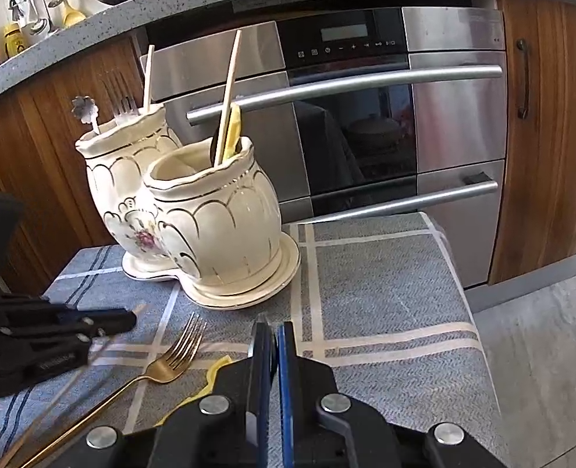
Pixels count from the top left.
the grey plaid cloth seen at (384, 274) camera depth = 0.279 m
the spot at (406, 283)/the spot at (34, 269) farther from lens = the spot at (34, 269)
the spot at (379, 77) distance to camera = 0.455 m
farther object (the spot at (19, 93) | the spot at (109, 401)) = the spot at (19, 93)
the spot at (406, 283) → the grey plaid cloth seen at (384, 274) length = 0.021 m
